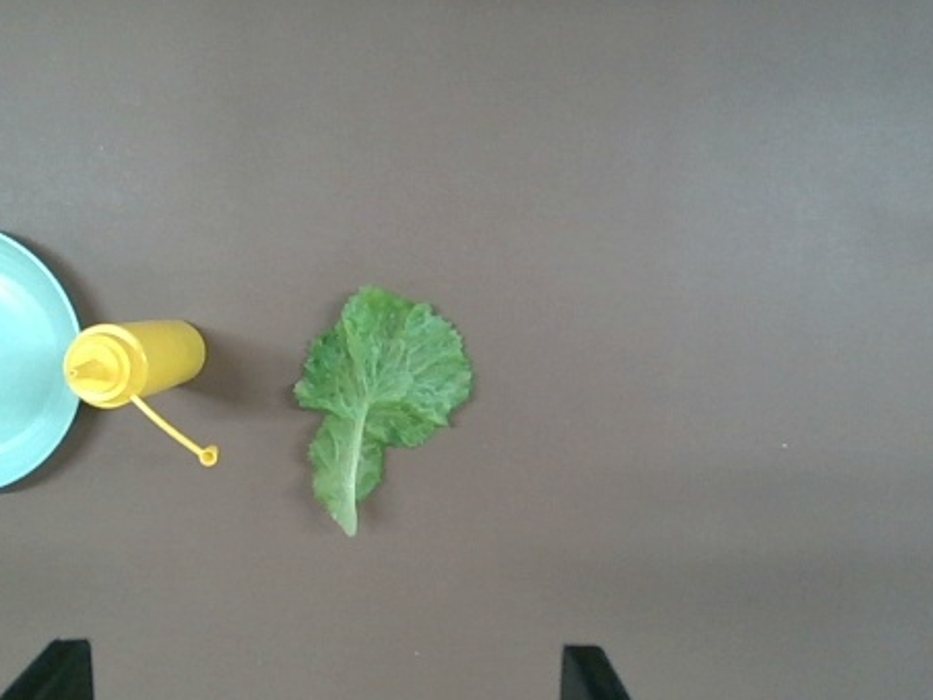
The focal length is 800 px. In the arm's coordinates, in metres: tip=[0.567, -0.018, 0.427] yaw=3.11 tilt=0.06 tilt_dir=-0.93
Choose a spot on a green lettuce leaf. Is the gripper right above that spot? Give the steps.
Green lettuce leaf: pixel (382, 380)
Going straight down, the gripper lands at: (386, 413)
Offset right in the image ≈ -0.002 m
Offset up in the image ≈ 0.024 m
Image right, in the arm's axes = (cos(yaw), sin(yaw)) = (cos(3.11), sin(3.11)) = (-1.000, 0.032)
Image up, in the arm's axes = (-sin(yaw), cos(yaw)) = (-0.032, -1.000)
Move = offset right × image right + offset up × image up = -0.002 × (-1.000, 0.032) + 0.024 × (-0.032, -1.000) = (0.001, -0.024) m
New position = tip + move = (0.567, -0.018) + (0.001, -0.024) = (0.568, -0.042) m
Length of the move = √(0.001² + (-0.024)²) = 0.024 m
Lined up (within 0.02 m)? 0.024 ≥ 0.02, so no
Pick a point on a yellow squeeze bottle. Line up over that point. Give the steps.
Yellow squeeze bottle: pixel (135, 364)
Going straight down, the gripper lands at: (386, 413)
Offset right in the image ≈ -0.137 m
Offset up in the image ≈ 0.046 m
Image right, in the arm's axes = (cos(yaw), sin(yaw)) = (cos(3.11), sin(3.11)) = (-1.000, 0.032)
Image up, in the arm's axes = (-sin(yaw), cos(yaw)) = (-0.032, -1.000)
Move = offset right × image right + offset up × image up = -0.137 × (-1.000, 0.032) + 0.046 × (-0.032, -1.000) = (0.136, -0.050) m
New position = tip + move = (0.567, -0.018) + (0.136, -0.050) = (0.703, -0.068) m
Length of the move = √(0.136² + (-0.050)²) = 0.145 m
Lined up before the move (within 0.02 m)? 0.145 ≥ 0.02, so no
